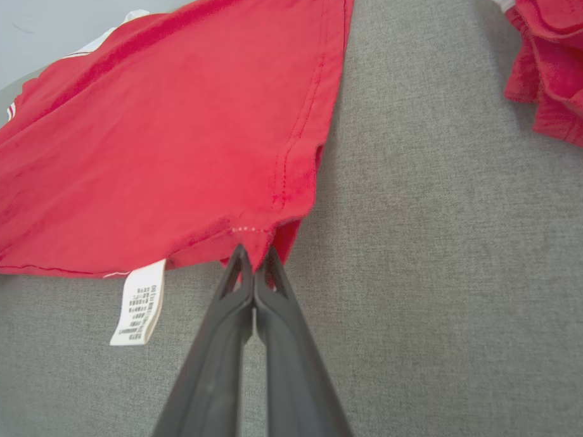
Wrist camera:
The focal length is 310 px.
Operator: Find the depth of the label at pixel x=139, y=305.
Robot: 4.6 in
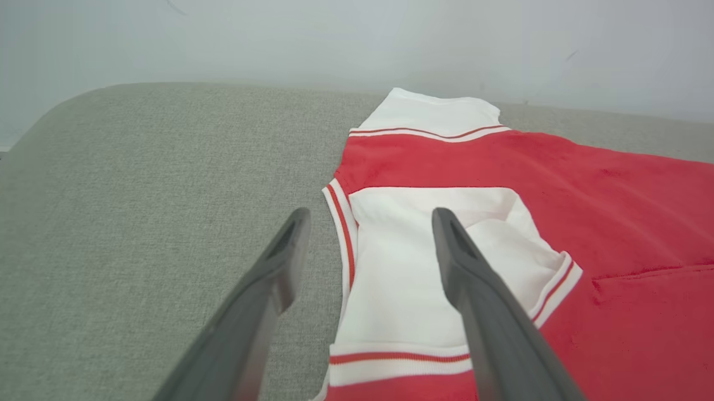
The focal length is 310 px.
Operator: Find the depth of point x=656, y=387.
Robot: 6.4 in
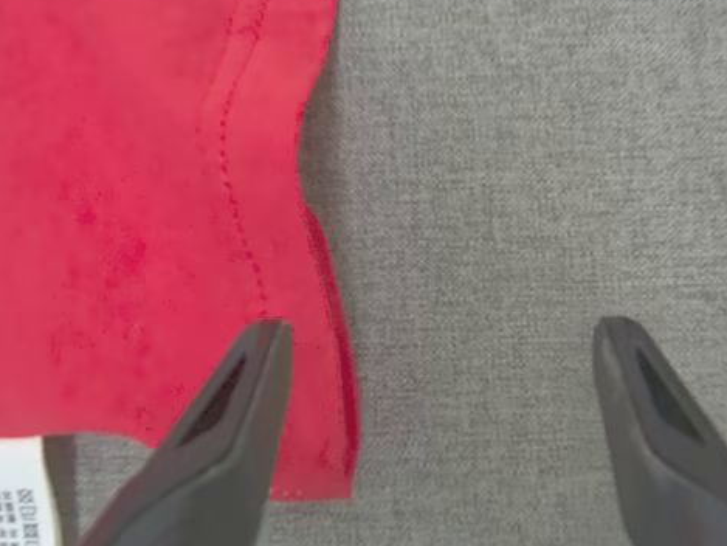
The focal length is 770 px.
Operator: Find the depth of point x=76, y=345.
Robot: 5.7 in
